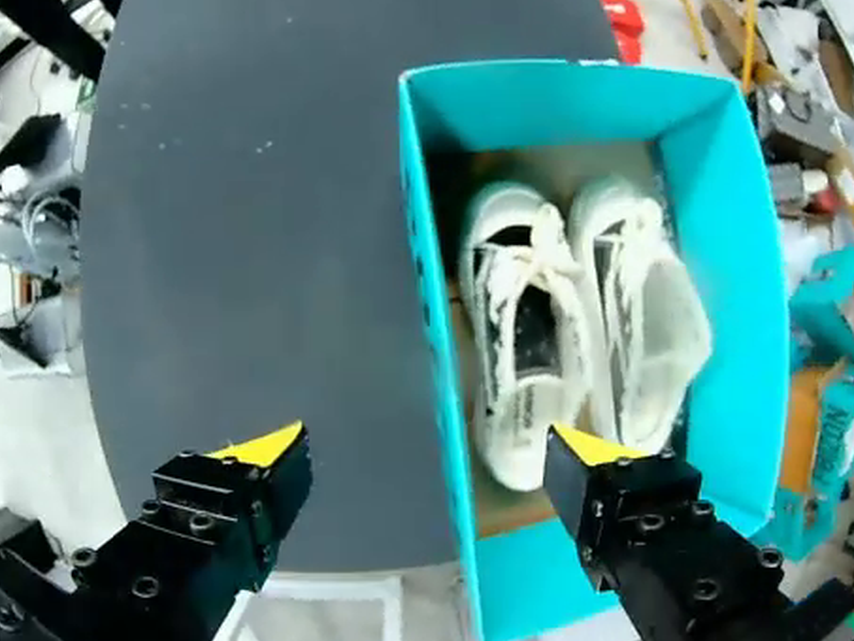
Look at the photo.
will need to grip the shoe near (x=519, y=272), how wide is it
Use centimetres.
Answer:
8.2 cm
